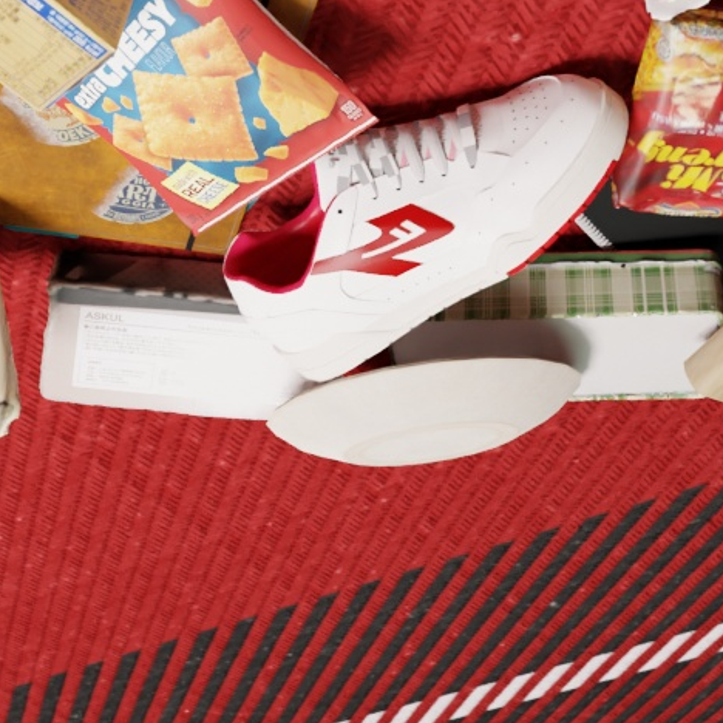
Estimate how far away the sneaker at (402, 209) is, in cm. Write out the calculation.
Opposite edges: (244, 318), (618, 94)
True size across the view ≈ 23.1 cm
Size in pixels = sqrt((618 - 244)^2 + (318 - 94)^2) = 436 px
Focal length ≈ 1420 px
Depth = focal length * true size / size in pixels = 1420 * 23.1 / 436 = 75.2 cm
